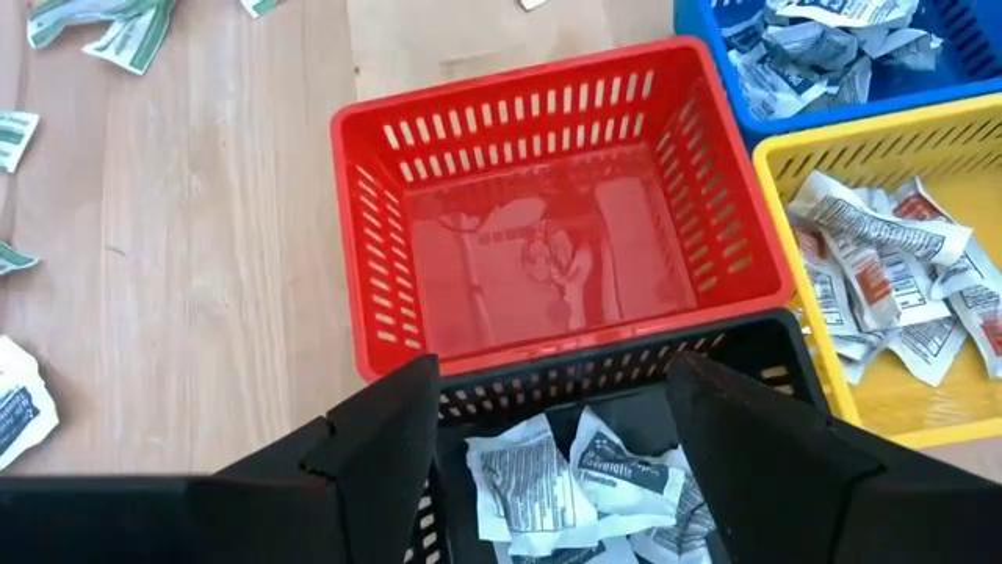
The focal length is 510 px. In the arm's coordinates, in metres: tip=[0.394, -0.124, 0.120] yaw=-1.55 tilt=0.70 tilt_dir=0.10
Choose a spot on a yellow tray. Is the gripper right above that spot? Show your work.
Yellow tray: pixel (937, 141)
Where the gripper would land: (548, 414)
Error right in the image: about 0.158 m
Error up in the image: about 0.102 m
Image right, in the arm's axes = (cos(yaw), sin(yaw)) = (cos(-1.55), sin(-1.55)) = (0.021, -1.000)
Image up, in the arm's axes = (-sin(yaw), cos(yaw)) = (1.000, 0.021)
Move = error right * image right + error up * image up = 0.158 * (0.021, -1.000) + 0.102 * (1.000, 0.021) = (0.105, -0.156) m
New position = tip + move = (0.394, -0.124) + (0.105, -0.156) = (0.499, -0.280) m
Distance to move = sqrt(0.105^2 + (-0.156)^2) = 0.188 m
Lined up (within 0.02 m)? 0.188 >= 0.02, so no
